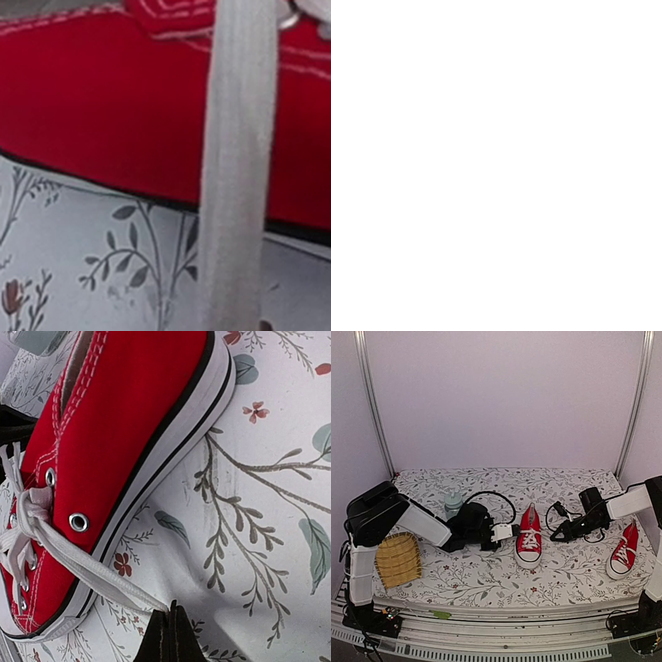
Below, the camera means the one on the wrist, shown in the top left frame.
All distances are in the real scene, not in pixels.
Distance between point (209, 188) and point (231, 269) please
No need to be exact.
1 cm
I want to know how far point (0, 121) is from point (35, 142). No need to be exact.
1 cm
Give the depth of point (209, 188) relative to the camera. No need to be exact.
7 cm
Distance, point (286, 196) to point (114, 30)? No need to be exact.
4 cm
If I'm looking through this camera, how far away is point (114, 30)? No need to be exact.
10 cm
